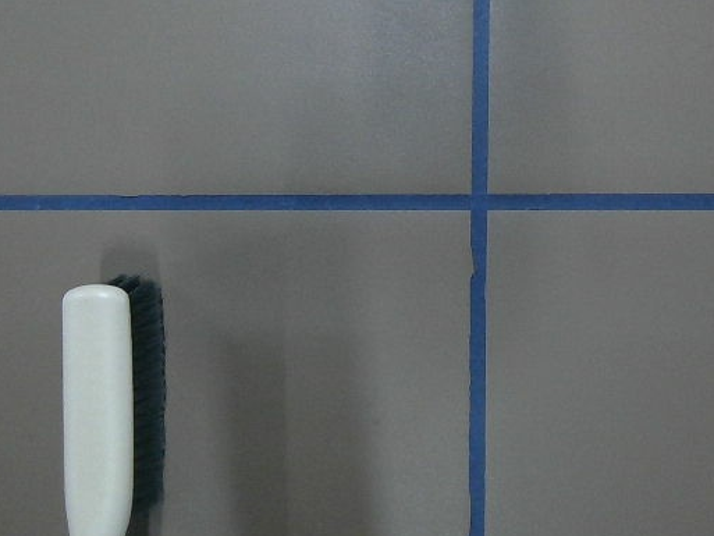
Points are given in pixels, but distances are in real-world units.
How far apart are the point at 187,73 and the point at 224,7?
0.05 meters

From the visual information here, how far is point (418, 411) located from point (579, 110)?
0.21m

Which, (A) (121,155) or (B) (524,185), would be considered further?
(A) (121,155)

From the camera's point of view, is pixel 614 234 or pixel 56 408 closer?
pixel 614 234

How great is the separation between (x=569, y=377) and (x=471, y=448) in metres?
0.07

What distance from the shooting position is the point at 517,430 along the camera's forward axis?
39.3cm

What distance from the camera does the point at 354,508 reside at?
0.40 meters

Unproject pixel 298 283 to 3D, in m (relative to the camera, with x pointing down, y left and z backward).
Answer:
(0.010, 0.037, -0.410)

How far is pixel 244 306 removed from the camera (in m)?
0.41

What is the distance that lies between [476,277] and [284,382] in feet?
0.45

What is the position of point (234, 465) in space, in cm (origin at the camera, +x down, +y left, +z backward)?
(12.5, 7.8, -41.1)

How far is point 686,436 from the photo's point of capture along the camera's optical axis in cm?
38.2

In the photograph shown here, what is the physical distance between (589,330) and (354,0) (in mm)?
254

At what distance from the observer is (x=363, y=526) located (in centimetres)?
40.1

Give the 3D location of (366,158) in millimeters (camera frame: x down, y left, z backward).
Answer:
(-70, -6, -407)

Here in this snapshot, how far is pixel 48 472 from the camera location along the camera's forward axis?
425 mm

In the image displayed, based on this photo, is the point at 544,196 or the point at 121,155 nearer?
the point at 544,196

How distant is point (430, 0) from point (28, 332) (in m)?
0.34

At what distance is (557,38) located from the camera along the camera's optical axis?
0.40 metres

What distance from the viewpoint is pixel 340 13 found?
0.41 meters

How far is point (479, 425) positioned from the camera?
395mm
